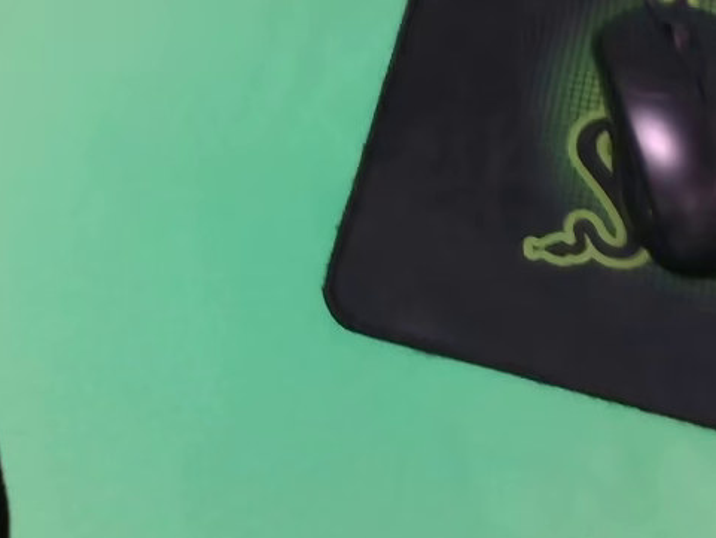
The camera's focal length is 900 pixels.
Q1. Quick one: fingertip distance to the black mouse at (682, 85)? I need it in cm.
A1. About 26.8 cm

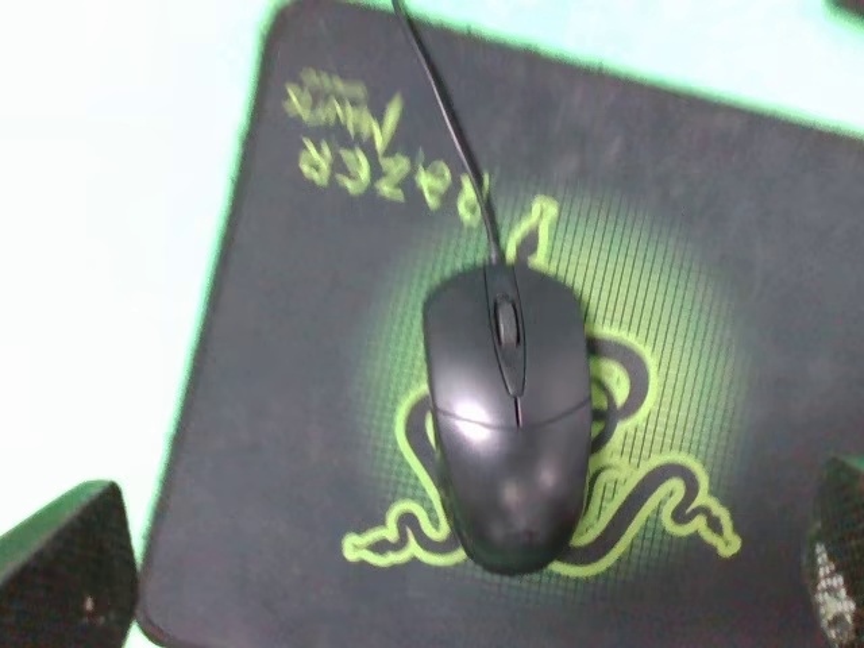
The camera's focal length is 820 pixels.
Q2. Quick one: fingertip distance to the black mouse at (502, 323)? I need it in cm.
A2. About 16.9 cm

